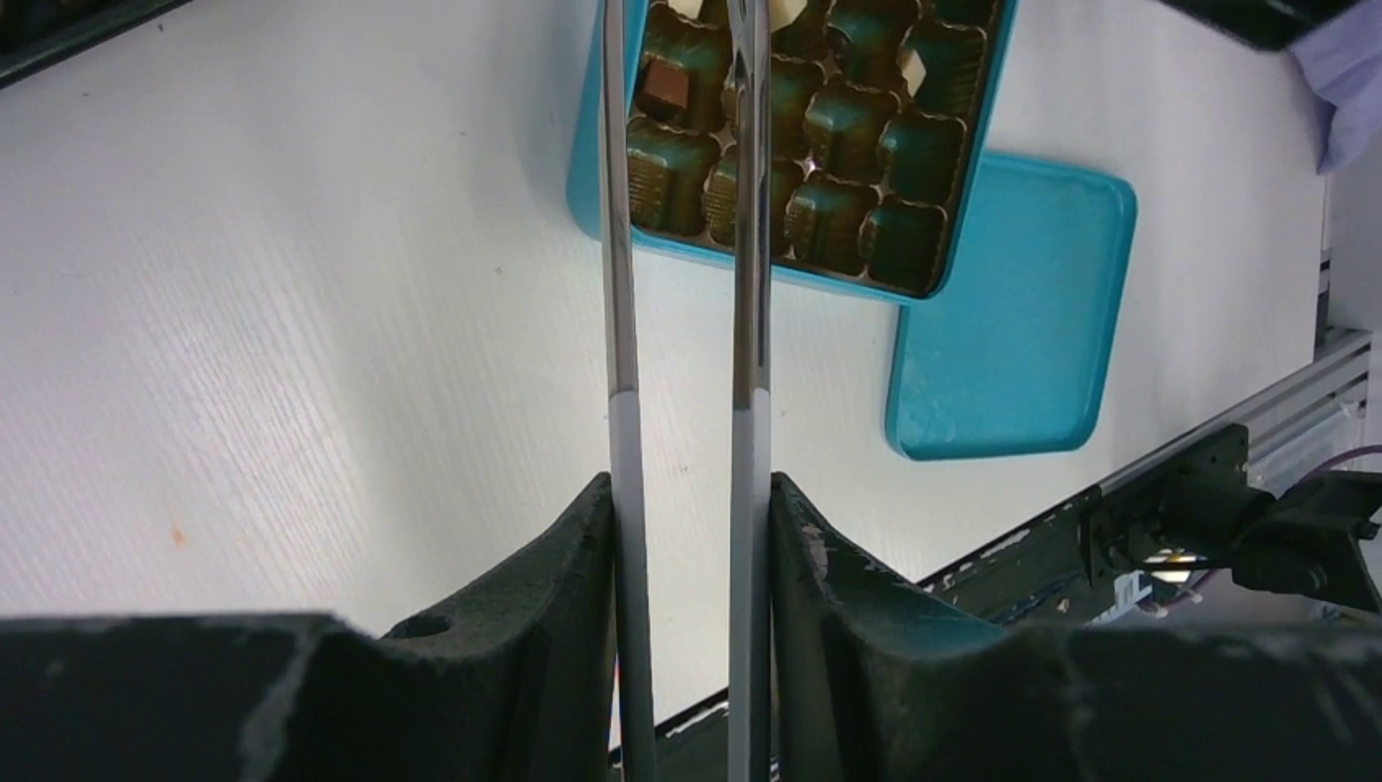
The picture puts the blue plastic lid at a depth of 45.6 centimeters.
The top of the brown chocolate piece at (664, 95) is 3.9 centimeters above the table.
